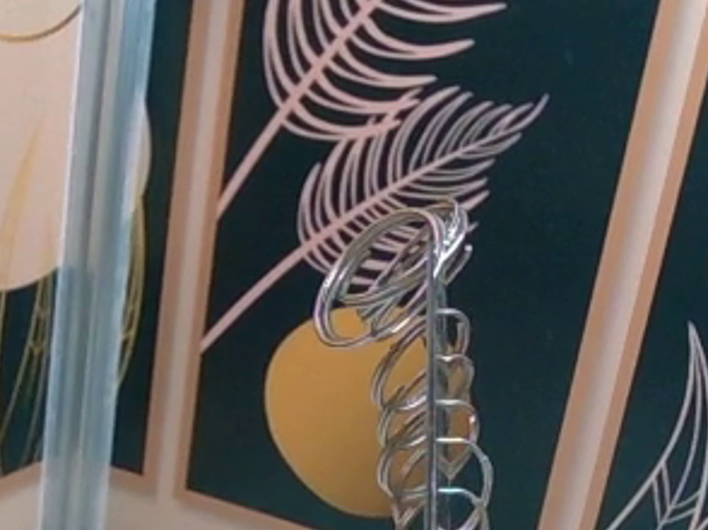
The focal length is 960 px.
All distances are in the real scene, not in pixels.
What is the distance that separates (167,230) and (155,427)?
0.175m

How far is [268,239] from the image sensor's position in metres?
0.781

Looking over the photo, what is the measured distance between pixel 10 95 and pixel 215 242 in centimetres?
18.7

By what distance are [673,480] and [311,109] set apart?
0.392m

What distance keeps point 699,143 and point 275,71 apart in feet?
1.058

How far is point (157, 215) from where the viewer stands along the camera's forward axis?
32.06 inches

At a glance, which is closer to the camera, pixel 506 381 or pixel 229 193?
pixel 506 381

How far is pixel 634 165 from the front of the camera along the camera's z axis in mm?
669

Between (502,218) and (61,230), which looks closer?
(502,218)

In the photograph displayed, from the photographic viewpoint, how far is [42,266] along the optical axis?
0.792 meters

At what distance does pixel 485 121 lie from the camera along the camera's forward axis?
705 millimetres

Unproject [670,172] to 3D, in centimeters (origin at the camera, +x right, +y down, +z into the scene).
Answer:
(22.0, -6.4, 66.0)

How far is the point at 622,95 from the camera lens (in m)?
0.666

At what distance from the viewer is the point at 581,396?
70.1 cm

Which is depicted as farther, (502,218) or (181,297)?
(181,297)

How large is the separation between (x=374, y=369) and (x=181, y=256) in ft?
0.623

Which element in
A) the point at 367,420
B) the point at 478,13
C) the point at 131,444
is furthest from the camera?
the point at 131,444

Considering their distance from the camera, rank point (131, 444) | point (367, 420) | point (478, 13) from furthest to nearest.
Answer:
1. point (131, 444)
2. point (367, 420)
3. point (478, 13)

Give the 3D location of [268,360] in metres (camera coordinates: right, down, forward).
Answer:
(-0.070, 0.080, 0.794)

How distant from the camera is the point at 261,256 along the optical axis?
0.785m

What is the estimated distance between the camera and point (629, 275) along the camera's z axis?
26.70 inches

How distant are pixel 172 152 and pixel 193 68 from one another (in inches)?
2.74

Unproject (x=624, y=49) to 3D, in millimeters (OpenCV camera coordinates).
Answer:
(186, -147, 662)
